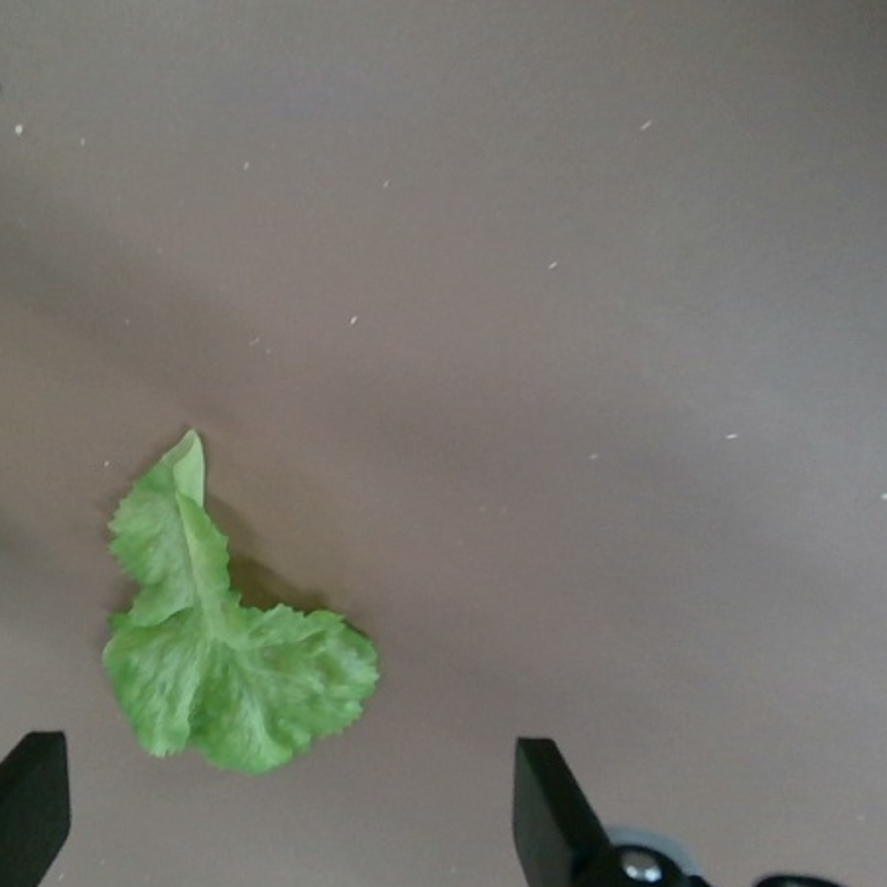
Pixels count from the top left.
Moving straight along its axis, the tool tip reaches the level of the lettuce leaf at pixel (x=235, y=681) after 18.6 centimeters.
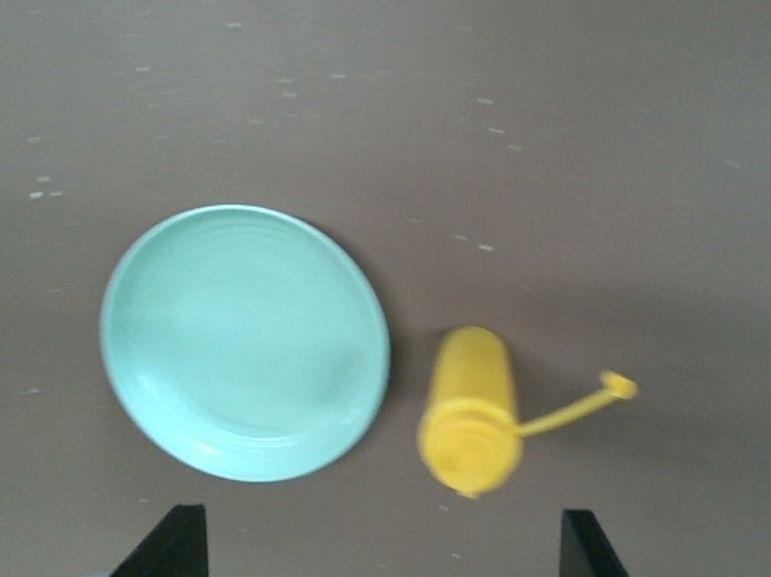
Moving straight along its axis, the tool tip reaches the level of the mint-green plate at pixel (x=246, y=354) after 27.5 centimeters.
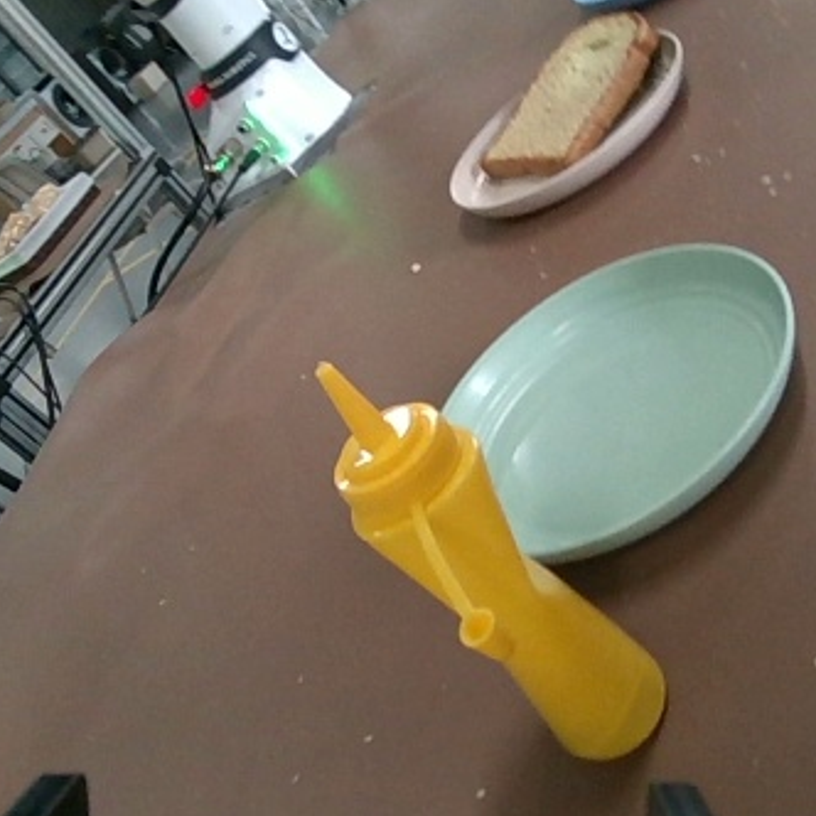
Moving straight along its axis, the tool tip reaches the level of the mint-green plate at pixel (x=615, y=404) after 31.8 centimeters.
